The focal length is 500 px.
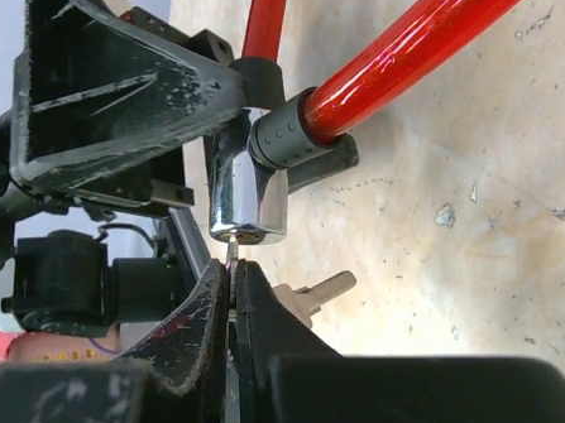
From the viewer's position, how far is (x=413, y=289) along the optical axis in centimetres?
18.9

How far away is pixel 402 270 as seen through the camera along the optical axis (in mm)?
195

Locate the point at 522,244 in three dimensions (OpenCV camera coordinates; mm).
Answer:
(69, 9, 146)

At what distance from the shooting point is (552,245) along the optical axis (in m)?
0.138

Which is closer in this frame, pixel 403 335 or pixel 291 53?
pixel 403 335

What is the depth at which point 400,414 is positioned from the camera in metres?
0.033

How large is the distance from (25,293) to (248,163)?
0.331 meters

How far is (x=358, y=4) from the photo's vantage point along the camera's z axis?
0.223 meters

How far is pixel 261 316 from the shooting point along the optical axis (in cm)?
9.8

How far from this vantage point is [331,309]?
0.789 ft

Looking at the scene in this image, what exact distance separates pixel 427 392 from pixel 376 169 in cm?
18.1

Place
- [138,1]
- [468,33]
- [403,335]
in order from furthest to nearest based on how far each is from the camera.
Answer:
[138,1], [403,335], [468,33]

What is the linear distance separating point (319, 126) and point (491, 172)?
0.064m

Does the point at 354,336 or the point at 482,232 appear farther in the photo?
the point at 354,336

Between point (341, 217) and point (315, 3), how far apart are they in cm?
11.6

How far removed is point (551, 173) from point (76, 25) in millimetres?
164

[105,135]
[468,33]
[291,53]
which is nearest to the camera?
[468,33]

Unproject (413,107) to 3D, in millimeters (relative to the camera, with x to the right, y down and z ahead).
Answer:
(49, -39, 189)

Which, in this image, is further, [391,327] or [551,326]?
[391,327]

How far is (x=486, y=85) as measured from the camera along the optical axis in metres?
0.159

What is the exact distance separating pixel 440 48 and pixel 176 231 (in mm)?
426

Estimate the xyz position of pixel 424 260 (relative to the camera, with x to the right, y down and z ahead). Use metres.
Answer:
(0.051, 0.018, 0.184)

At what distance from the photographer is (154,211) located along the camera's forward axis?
23.0 centimetres
